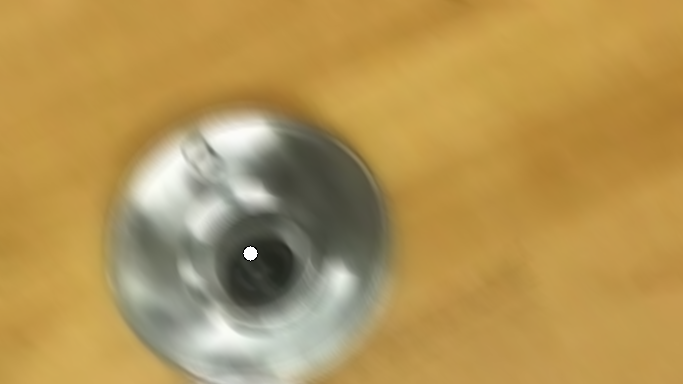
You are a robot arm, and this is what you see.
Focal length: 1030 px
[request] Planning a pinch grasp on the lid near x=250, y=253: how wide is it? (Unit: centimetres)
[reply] 9.7
